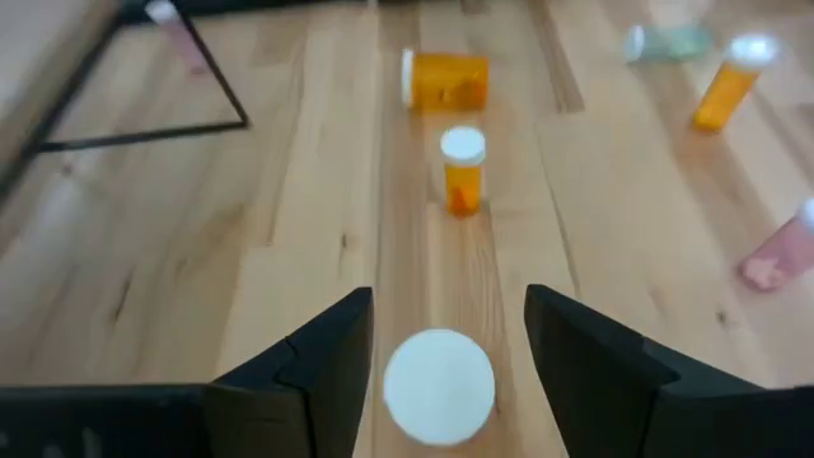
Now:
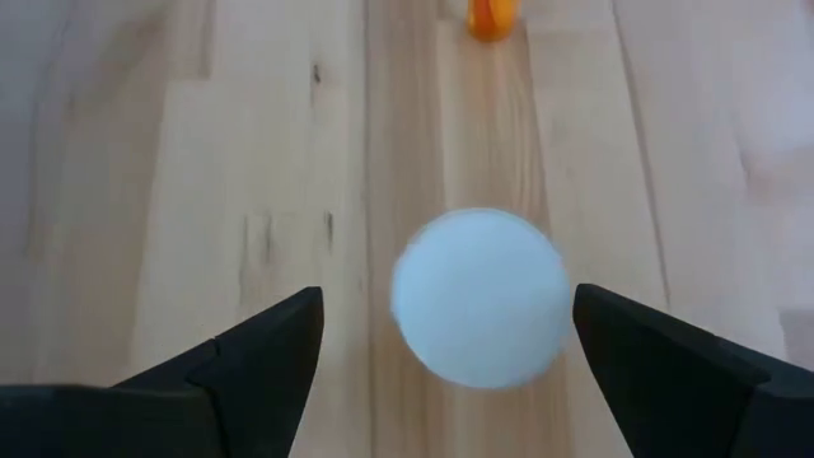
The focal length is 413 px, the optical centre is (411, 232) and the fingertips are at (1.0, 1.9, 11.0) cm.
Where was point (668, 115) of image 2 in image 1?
[595, 266]
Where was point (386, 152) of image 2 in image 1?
[389, 294]
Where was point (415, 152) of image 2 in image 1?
[409, 293]
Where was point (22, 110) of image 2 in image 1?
[148, 273]
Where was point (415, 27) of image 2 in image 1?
[412, 207]
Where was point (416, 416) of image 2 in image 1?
out of view
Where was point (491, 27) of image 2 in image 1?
[463, 206]
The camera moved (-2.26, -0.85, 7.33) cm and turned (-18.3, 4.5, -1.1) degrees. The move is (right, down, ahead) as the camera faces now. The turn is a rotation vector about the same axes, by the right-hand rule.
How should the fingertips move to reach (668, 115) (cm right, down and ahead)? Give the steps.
Same point in image 1: (595, 266)
Lens distortion: small
Without the rotation = (595, 266) rotated by (18.3, -4.5, 1.1) degrees = (562, 136)
Parallax in x = 562 - 668 = -106 px
Pixels from centre = 562 - 411 = 151 px
Depth = (focal length * move right - pixels from centre * move ahead) / parallax = (413 * (-2.26) - 151 * 7.33) / (-106) = (-933.38 - 1106.83) / (-106) = -2040.21 / (-106) = 19.2 cm
Right of the camera ≈ 12.1 cm
Down from the camera ≈ -5.5 cm
From the fingertips = (right, down, depth) - fingertips = (12.1, -5.5, 19.2) - (1.0, 1.9, 11.0) = (11.1, -7.4, 8.2) cm
Would closing now pinch that exact spot? no
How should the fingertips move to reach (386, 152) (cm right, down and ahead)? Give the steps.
Same point in image 1: (389, 294)
Lens distortion: small
Without the rotation = (389, 294) rotated by (18.3, -4.5, 1.1) degrees = (356, 160)
Parallax in x = 356 - 386 = -30 px
Pixels from centre = 356 - 411 = -55 px
Depth = (focal length * move right - pixels from centre * move ahead) / parallax = (413 * (-2.26) - (-55) * 7.33) / (-30) = (-933.38 - (-403.15)) / (-30) = -530.23 / (-30) = 17.7 cm
Right of the camera = (x - centre x) * depth / focal length = (386 - 411) * 17.7 / 413 = -1.1 cm
Down from the camera = (y - centre y) * depth / focal length = (152 - 232) * 17.7 / 413 = -3.4 cm
From the fingertips = (right, down, depth) - fingertips = (-1.1, -3.4, 17.7) - (1.0, 1.9, 11.0) = (-2.1, -5.3, 6.7) cm
Would closing now pinch that exact spot? no
